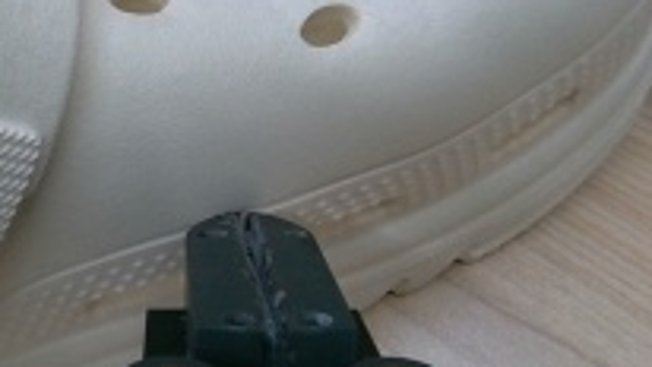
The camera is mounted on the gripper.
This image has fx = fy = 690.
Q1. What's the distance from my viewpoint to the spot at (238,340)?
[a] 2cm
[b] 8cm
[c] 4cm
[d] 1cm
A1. b

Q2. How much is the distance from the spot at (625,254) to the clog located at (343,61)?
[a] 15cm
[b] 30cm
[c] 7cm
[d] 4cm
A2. c

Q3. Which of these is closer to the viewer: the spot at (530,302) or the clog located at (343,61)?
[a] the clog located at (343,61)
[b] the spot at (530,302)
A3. a

